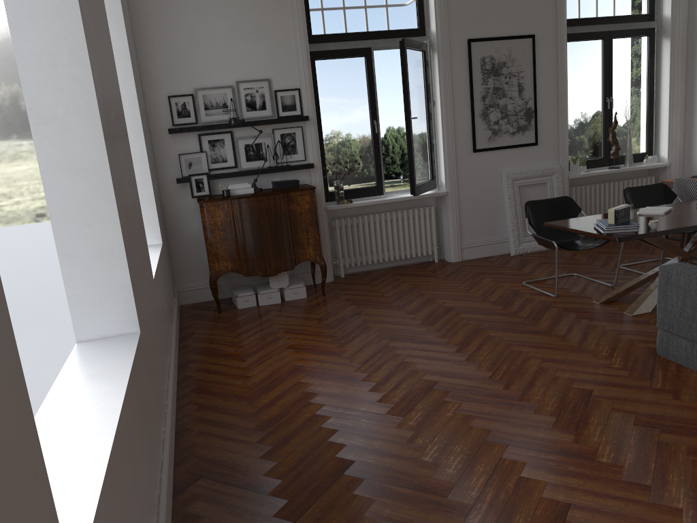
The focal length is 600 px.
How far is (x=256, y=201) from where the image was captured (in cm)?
621

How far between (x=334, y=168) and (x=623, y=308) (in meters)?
3.65

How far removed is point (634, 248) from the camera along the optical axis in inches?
293

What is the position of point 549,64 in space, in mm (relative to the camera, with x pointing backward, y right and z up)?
(-7474, 2491, 2604)

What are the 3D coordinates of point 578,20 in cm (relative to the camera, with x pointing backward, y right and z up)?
(-774, 295, 325)

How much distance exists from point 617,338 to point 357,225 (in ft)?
12.0

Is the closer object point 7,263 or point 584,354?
point 584,354

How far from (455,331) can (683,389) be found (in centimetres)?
184

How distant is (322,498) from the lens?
9.76 ft

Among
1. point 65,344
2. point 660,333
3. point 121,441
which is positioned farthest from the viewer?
point 65,344

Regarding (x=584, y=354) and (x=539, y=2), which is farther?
(x=539, y=2)

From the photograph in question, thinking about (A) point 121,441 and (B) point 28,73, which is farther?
(B) point 28,73

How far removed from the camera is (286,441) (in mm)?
3571

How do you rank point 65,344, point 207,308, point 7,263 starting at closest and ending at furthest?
point 207,308 < point 65,344 < point 7,263

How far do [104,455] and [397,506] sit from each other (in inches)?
60.4

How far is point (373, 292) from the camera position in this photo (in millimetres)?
6633

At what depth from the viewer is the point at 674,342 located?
161 inches

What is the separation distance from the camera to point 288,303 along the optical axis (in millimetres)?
6538

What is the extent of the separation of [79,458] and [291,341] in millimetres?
3528

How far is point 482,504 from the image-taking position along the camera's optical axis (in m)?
2.80

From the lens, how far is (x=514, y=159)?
7609 millimetres

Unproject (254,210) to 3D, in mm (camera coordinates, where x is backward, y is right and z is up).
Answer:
(-6219, -964, 665)

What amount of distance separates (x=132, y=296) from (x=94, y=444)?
1.18 metres
